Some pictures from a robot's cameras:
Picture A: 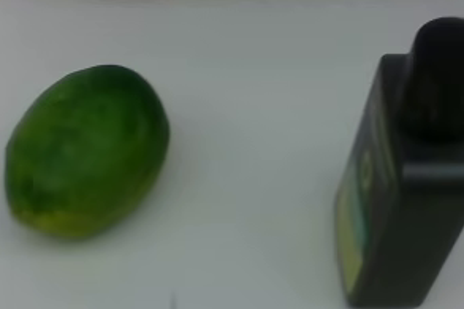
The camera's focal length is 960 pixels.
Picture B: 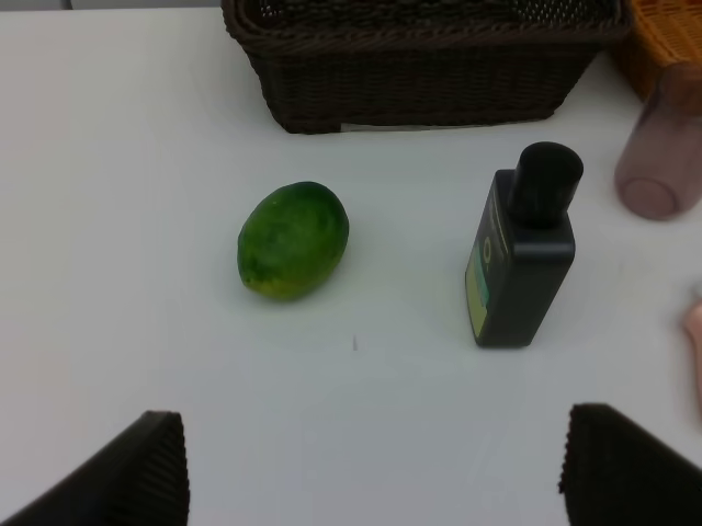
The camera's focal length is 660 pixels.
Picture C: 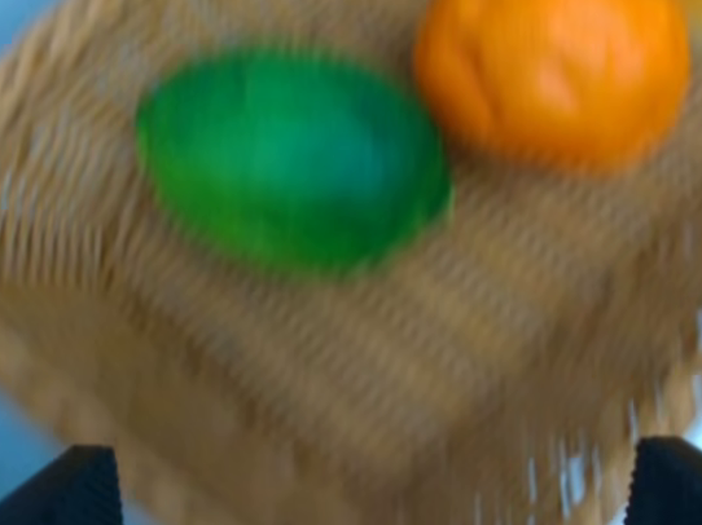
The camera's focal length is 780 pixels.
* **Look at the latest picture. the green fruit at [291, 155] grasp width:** 58 mm.
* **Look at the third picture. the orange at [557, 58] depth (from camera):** 171 mm.
